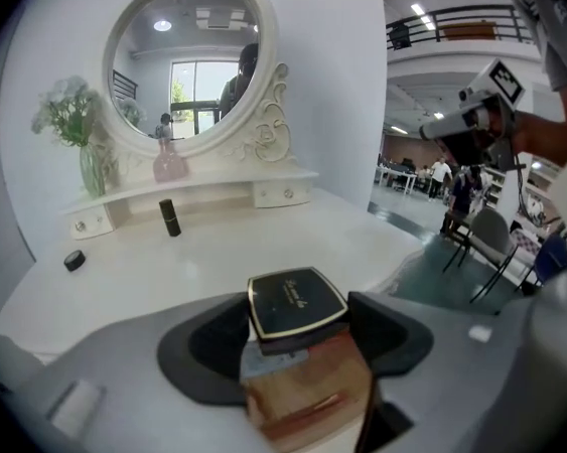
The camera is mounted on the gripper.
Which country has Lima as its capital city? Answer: Lima is the capital city of Peru.
is the camera less than 20 cm away from the point at (290, 343)
Answer yes or no. Answer: yes
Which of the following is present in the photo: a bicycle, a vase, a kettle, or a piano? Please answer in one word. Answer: Vase
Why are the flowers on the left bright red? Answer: The flowers on the left are not bright red; they are pale whitish-green.
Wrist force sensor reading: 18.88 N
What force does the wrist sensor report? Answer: The wrist sensor reports a force of 18.88 N.
Work out which of the point at (295, 302) and the drawer at (282, 194) is closer to the camera. Answer: point at (295, 302)
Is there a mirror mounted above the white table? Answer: Yes, there is.
